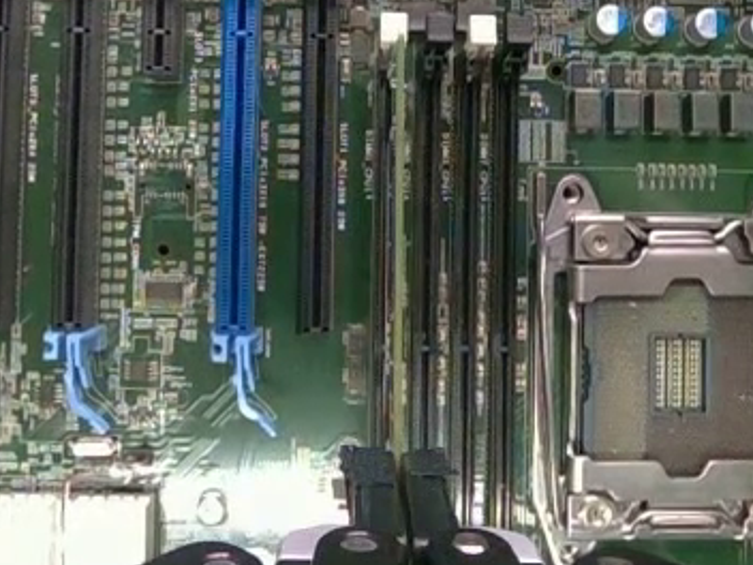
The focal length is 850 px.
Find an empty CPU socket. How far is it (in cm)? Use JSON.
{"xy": [681, 354], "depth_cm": 22.0}
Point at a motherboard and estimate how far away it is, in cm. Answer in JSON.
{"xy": [150, 193], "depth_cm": 22.0}
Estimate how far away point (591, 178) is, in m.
0.224
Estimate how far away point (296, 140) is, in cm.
22.2
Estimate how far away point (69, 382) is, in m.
0.202
